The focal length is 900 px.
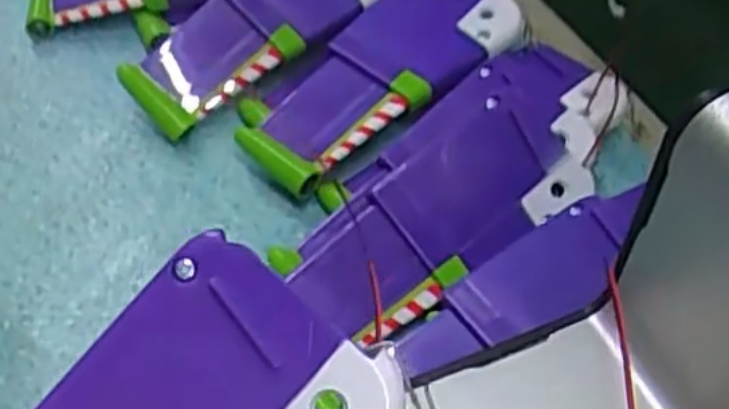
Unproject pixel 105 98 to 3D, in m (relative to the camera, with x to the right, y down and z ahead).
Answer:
(-0.106, -0.044, 0.365)

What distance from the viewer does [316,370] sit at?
0.160 meters

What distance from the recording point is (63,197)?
33.5 centimetres

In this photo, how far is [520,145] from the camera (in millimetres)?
307

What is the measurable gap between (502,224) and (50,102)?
0.195 m

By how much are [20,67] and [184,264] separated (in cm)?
26.0

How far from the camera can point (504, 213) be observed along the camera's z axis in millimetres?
298

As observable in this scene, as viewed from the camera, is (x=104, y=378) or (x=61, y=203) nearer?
(x=104, y=378)

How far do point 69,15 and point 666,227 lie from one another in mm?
295

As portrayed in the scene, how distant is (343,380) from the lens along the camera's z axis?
6.33 inches

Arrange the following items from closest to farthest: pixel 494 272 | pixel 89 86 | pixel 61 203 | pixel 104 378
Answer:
pixel 104 378
pixel 494 272
pixel 61 203
pixel 89 86

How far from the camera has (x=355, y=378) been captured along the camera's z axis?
0.529 feet

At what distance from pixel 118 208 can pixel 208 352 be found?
0.185 meters

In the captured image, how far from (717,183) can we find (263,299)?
0.278 ft

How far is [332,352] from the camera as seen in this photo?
0.160 meters

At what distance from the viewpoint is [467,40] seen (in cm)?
35.5

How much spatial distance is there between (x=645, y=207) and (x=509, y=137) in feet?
0.408

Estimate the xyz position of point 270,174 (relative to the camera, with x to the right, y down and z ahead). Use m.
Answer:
(-0.035, -0.011, 0.331)

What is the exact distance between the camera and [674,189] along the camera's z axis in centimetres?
17.5

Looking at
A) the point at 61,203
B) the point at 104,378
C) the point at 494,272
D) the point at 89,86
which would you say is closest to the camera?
the point at 104,378

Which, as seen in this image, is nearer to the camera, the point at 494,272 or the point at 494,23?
the point at 494,272

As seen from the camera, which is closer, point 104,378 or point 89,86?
point 104,378

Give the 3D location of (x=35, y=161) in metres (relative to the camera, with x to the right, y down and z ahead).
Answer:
(-0.128, -0.017, 0.346)
